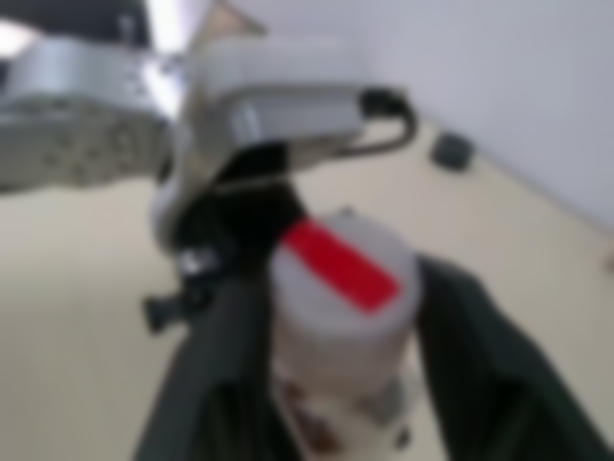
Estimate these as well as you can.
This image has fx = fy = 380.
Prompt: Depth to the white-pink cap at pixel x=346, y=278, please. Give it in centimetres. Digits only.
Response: 8.6

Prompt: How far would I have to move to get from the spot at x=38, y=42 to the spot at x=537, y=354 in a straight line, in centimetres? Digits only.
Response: 22.6

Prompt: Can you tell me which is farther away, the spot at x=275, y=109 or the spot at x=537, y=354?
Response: spot at x=275, y=109

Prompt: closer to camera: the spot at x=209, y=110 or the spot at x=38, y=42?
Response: spot at x=209, y=110

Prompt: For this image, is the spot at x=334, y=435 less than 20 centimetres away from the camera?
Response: Yes.

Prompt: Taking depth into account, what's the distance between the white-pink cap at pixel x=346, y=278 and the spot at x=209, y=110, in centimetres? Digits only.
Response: 5.6

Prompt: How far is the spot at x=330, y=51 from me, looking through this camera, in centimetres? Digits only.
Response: 10.2

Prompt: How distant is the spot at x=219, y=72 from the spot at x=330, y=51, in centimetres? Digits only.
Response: 3.2

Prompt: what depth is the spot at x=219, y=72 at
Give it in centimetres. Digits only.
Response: 9.0

